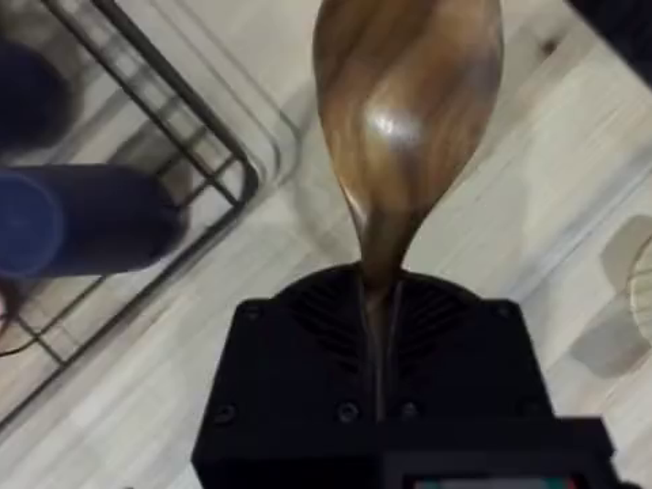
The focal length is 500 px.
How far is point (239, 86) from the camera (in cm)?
34.2
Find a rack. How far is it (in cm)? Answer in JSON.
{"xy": [211, 125], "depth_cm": 25.6}
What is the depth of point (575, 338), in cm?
35.8
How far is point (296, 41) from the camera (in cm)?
33.8
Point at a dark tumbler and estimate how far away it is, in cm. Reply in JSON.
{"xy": [61, 218], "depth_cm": 23.1}
